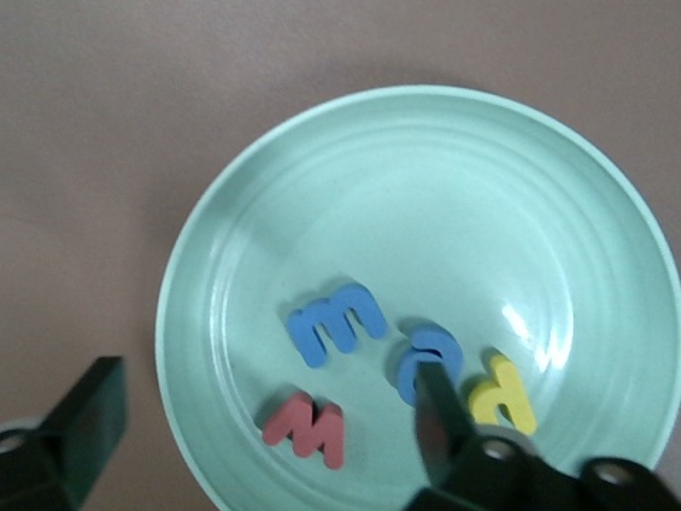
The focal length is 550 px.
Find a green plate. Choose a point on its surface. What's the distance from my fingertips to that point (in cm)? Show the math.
Where the fingertips would meet: pixel (270, 392), depth: about 16.4 cm
Green plate: pixel (481, 220), depth: about 22.5 cm
Forward = object depth - fingertip depth = 22.5 - 16.4 = 6.1 cm
Right of the fingertips: about 8.3 cm
Down from the fingertips: about -4.8 cm
Total distance = sqrt(forward^2 + right^2 + down^2) = sqrt(6.1^2 + 8.3^2 + (-4.8)^2) = 11.4 cm
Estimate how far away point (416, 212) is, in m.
0.226
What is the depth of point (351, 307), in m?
0.228
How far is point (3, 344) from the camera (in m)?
0.241
